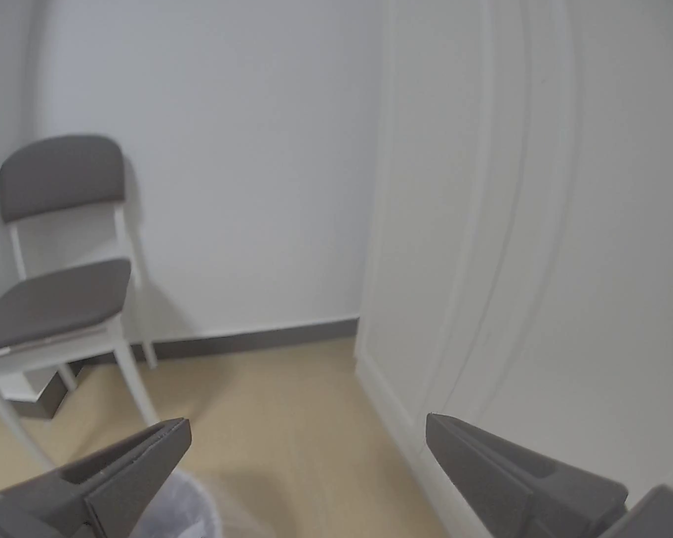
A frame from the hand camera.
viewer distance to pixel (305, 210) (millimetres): 829
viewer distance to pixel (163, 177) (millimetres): 626
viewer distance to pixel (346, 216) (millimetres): 887
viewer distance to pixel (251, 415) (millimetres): 645
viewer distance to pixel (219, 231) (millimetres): 745
